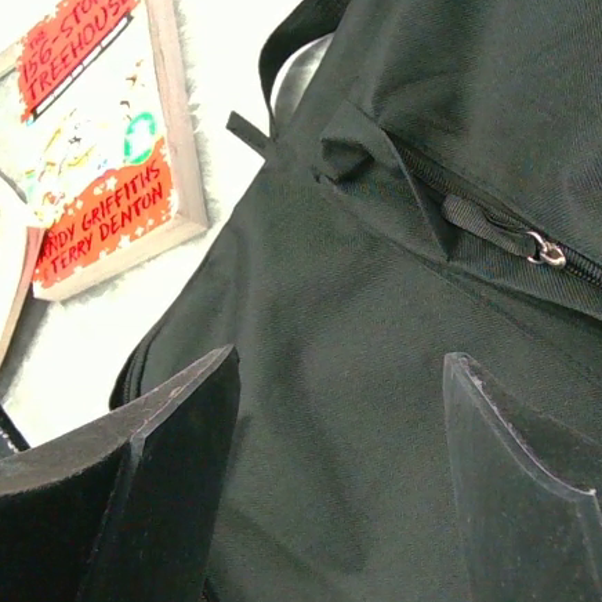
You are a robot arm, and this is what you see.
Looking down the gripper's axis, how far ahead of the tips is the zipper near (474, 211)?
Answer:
Around 9.2 centimetres forward.
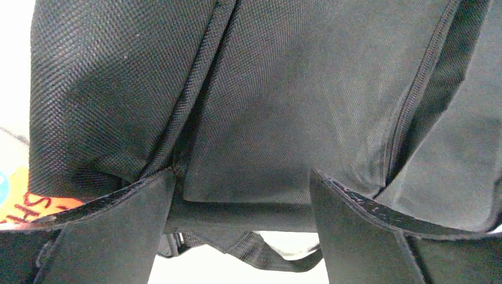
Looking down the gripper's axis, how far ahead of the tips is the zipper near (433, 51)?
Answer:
Around 9.3 centimetres forward.
